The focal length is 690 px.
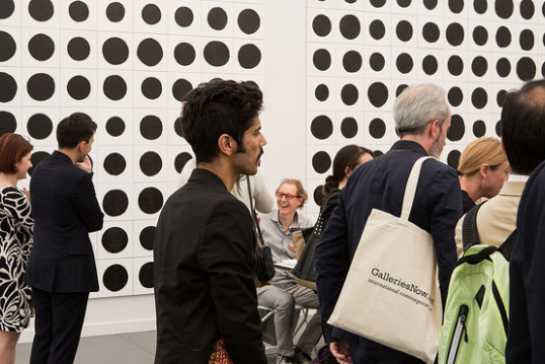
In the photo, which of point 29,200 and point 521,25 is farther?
point 521,25

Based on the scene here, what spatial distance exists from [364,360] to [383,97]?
16.8 feet

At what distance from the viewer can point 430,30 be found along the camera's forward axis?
7.38 meters

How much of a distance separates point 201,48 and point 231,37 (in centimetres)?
32

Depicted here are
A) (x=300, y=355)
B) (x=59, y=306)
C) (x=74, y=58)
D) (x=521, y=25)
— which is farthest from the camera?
(x=521, y=25)

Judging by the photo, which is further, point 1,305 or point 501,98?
point 501,98

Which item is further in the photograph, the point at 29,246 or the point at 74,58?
the point at 74,58

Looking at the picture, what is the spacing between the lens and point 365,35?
711cm

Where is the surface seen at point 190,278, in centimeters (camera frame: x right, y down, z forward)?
(-22, 26, 189)

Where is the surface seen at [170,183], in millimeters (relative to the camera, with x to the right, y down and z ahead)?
(-957, 9, 6482)

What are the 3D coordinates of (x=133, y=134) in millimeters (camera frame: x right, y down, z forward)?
(-1283, -439, 6355)

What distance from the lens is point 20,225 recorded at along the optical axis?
424cm

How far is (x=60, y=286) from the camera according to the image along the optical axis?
3845mm

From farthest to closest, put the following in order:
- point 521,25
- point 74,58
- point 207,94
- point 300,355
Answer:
point 521,25
point 74,58
point 300,355
point 207,94

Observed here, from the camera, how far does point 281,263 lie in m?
5.25

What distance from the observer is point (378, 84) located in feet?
23.6

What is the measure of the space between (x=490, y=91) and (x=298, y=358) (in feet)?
13.4

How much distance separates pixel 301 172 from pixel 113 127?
1.88 meters

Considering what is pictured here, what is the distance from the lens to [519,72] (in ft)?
25.5

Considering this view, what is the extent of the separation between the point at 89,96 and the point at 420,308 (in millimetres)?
4650

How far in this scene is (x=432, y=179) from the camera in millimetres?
2308

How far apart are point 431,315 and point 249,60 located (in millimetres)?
4743

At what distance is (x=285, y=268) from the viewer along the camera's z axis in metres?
5.03
